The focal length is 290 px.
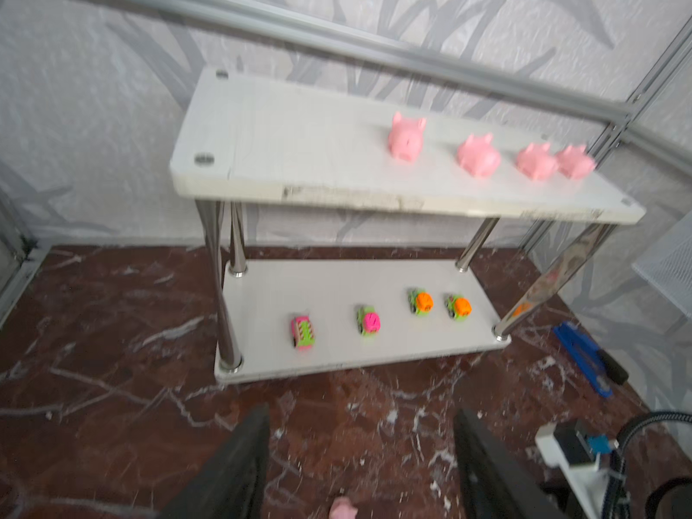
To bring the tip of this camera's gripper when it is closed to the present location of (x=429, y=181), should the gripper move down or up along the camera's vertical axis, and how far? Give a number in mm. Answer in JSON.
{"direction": "up", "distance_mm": 117}

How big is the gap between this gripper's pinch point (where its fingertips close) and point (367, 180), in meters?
0.18

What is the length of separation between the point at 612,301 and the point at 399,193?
76.8 cm

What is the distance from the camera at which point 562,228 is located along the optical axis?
31.19 inches

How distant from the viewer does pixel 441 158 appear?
302 mm

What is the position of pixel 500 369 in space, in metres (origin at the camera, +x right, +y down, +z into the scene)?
(0.306, 0.203, 0.557)

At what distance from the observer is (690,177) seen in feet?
1.77

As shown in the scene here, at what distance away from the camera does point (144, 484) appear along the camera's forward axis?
1.187 feet

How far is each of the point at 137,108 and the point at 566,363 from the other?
914mm

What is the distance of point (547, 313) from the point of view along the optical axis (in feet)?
2.27

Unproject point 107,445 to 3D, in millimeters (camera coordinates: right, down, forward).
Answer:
(-292, 214, 380)

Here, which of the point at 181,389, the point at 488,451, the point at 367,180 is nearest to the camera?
the point at 488,451

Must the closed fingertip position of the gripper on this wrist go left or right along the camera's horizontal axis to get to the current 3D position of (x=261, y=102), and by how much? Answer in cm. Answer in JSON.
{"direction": "left", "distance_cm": 8.8}

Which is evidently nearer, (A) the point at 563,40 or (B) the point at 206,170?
(B) the point at 206,170

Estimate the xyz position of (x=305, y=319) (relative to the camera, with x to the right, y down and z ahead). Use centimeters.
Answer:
(-5.8, 8.3, 43.6)

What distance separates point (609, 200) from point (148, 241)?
2.493 feet

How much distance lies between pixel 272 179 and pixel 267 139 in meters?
0.06

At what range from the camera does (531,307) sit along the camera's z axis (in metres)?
0.46

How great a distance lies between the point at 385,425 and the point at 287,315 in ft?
0.73

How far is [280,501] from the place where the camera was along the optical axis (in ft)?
1.22

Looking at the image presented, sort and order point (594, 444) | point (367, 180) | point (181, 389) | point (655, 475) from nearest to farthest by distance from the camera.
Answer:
point (367, 180) < point (594, 444) < point (181, 389) < point (655, 475)

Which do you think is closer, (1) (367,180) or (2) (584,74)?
(1) (367,180)

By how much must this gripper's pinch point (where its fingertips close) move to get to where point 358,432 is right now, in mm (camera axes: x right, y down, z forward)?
(15, 192, 343)

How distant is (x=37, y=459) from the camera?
1.189 ft

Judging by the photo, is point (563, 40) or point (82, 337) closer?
point (82, 337)

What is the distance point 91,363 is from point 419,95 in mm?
661

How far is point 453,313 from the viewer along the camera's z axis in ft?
1.75
